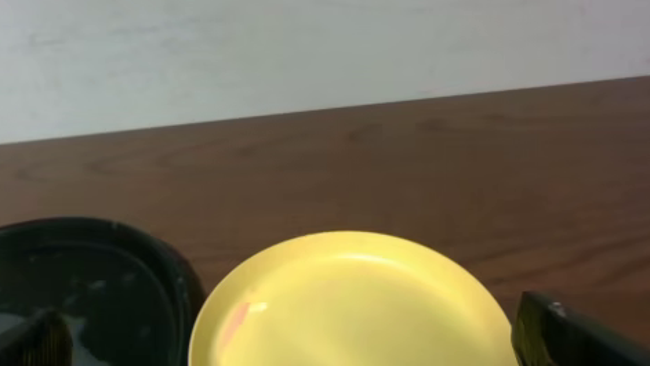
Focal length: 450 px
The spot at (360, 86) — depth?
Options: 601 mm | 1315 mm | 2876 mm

601 mm

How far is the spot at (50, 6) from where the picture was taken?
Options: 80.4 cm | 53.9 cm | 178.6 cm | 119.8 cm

53.9 cm

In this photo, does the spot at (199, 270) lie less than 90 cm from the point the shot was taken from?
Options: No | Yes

Yes

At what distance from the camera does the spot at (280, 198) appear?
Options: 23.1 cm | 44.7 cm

44.7 cm

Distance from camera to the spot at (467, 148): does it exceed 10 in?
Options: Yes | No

Yes

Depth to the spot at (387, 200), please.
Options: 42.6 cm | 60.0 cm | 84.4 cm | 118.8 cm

42.6 cm

